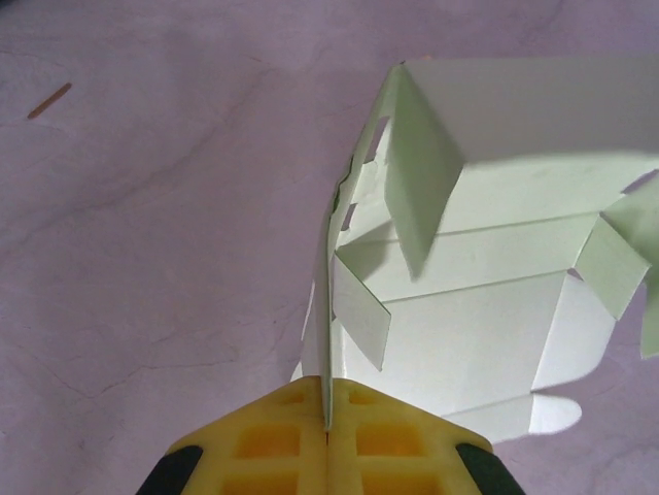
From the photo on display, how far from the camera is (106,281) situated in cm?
27.3

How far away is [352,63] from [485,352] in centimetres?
26.7

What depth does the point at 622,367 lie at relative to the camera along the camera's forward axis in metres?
0.332

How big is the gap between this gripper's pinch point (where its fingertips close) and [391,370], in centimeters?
14.0

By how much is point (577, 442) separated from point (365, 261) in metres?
0.253

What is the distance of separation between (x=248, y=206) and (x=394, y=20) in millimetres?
237

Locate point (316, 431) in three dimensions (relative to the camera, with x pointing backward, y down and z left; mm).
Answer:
(-67, 31, 1)

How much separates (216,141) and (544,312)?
0.842ft

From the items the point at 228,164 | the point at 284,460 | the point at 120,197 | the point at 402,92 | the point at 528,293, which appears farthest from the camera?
the point at 228,164

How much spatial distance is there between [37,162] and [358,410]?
1.020 feet

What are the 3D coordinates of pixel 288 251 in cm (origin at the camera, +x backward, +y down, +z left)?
(-30.4, 0.2, 2.6)

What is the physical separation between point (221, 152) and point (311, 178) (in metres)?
0.073

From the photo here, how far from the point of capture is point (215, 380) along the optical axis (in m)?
0.270

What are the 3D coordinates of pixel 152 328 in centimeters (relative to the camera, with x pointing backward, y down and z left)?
(-27.1, 5.3, 11.5)

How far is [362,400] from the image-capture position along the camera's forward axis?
7.9 centimetres

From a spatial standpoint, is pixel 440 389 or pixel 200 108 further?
pixel 200 108

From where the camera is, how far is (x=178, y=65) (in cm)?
32.6

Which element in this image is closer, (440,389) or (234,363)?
(440,389)

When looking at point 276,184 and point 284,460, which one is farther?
point 276,184

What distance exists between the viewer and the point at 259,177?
31.4cm

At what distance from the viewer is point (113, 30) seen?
32.3 cm

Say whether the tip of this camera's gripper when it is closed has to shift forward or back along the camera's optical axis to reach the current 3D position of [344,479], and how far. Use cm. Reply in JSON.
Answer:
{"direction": "back", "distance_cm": 3.7}

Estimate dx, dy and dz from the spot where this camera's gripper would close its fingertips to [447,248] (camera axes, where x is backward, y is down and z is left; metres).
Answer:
(-0.105, -0.036, -0.060)

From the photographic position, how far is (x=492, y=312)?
22.6 centimetres

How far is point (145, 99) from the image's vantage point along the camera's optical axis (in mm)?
313

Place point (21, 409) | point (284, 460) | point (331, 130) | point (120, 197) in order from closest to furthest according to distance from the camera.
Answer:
1. point (284, 460)
2. point (21, 409)
3. point (120, 197)
4. point (331, 130)

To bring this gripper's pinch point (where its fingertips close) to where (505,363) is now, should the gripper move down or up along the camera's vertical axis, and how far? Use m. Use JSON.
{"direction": "down", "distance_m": 0.034}
